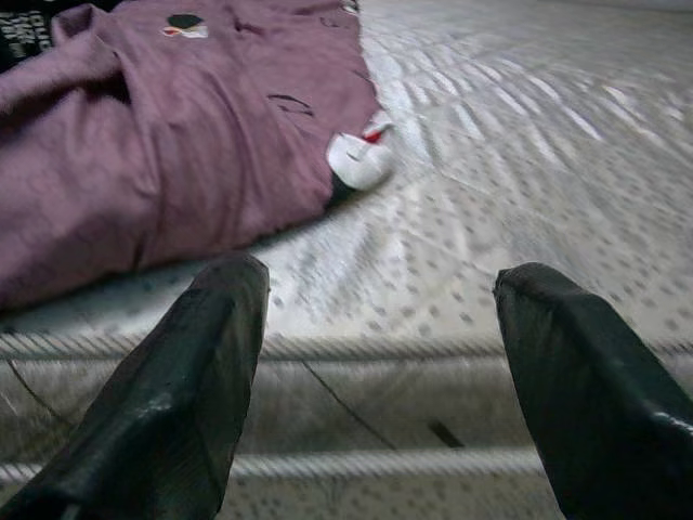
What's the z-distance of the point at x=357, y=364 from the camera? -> roughly 24.7 centimetres
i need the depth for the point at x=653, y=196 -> roughly 41.8 centimetres
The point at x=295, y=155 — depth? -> roughly 33.3 centimetres
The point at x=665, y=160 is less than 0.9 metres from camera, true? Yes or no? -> yes
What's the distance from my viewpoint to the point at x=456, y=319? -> roughly 27.4 centimetres
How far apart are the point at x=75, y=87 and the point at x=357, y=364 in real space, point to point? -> roughly 21.5 centimetres
